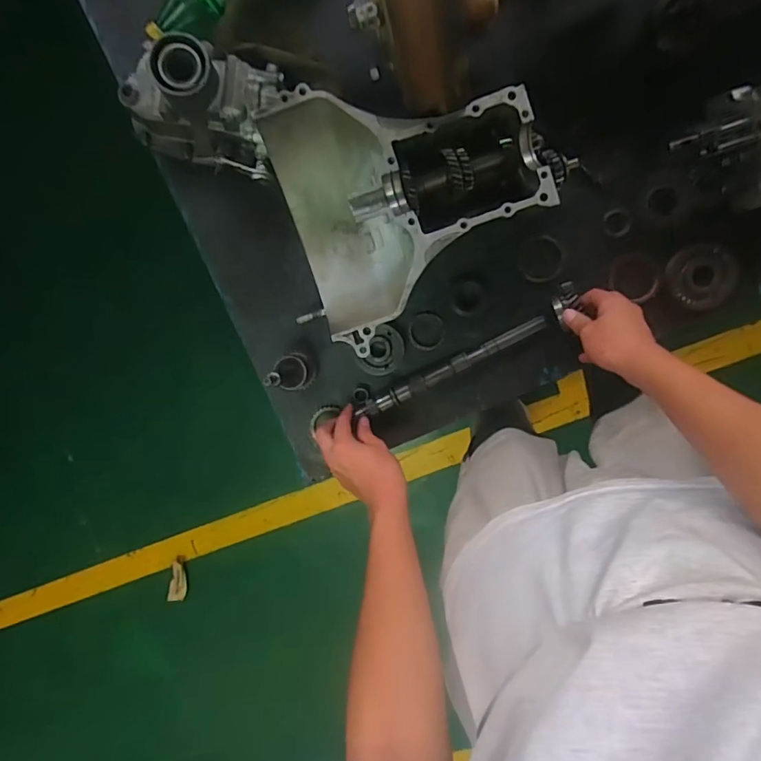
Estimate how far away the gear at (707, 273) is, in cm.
64.9
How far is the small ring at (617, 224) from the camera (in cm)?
65.4
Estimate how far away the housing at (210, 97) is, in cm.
62.3
